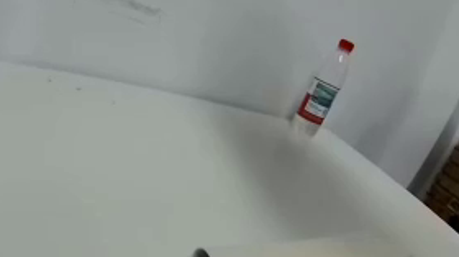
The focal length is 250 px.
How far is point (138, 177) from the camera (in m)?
0.238
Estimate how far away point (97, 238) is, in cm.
16.2
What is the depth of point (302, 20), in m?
0.523
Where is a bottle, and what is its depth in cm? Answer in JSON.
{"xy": [317, 102], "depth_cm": 52.1}
